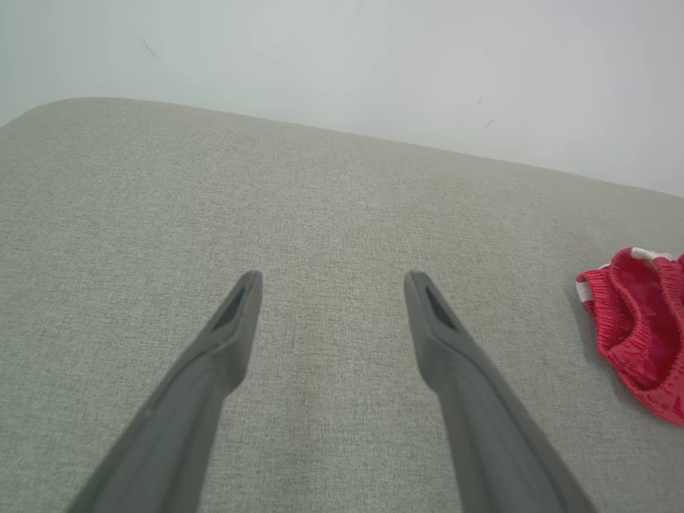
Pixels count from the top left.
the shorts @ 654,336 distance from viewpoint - 23.0 centimetres
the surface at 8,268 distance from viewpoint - 21.4 centimetres
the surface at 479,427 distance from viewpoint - 6.3 centimetres
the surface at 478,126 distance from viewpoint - 62.3 centimetres
